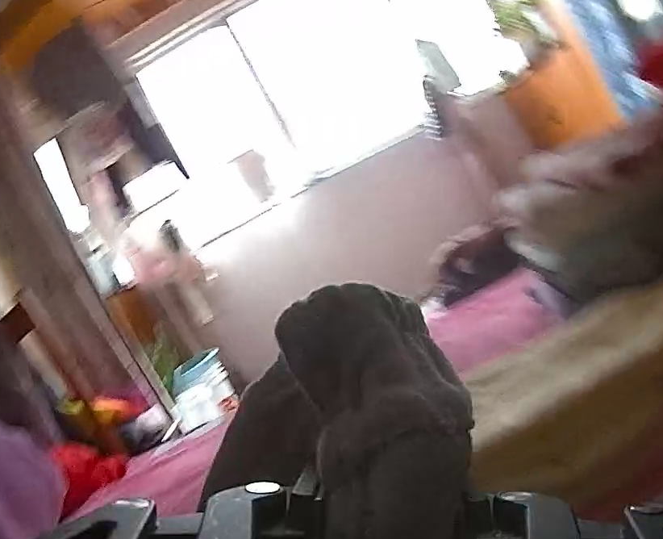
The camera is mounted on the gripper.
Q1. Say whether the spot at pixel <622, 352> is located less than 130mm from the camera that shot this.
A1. No.

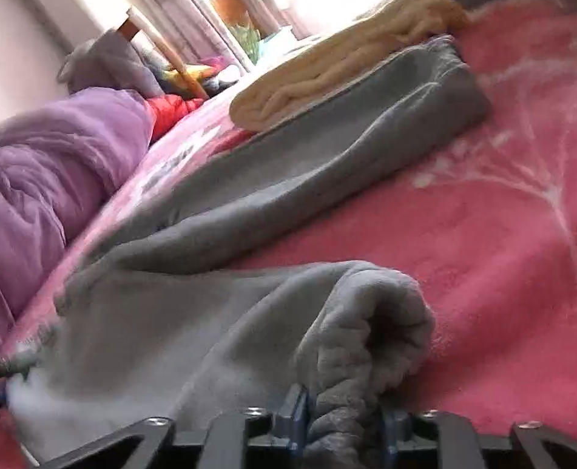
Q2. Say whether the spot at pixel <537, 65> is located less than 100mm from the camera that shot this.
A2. No.

